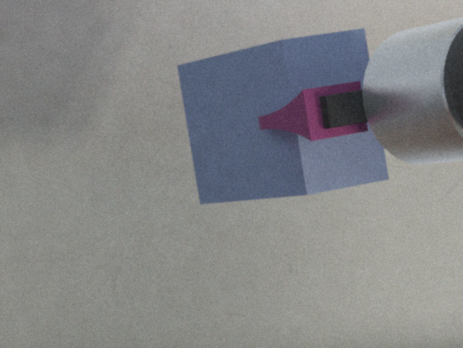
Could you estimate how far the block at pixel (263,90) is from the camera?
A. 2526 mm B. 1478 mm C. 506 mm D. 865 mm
D.
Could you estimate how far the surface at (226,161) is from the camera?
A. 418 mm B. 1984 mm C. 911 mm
C.
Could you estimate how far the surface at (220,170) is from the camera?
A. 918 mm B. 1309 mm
A.
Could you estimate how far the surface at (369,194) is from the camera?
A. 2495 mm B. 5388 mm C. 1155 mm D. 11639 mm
C.
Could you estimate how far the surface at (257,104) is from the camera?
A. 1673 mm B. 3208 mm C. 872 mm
C.
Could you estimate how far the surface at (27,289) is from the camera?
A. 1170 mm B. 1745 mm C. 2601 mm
A.
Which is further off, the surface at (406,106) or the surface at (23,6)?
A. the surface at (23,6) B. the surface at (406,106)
A.
